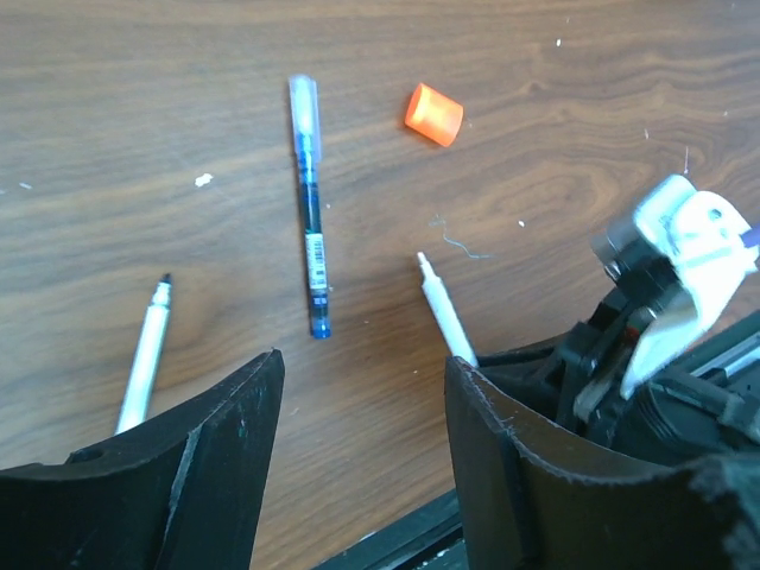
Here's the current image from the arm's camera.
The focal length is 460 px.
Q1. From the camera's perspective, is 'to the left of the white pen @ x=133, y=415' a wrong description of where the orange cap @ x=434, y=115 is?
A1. yes

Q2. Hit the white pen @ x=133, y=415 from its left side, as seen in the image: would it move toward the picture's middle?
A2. yes

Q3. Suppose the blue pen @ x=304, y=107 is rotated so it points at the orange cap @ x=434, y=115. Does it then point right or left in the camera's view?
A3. right

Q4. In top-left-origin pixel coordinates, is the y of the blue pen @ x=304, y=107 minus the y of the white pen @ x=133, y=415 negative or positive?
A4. negative

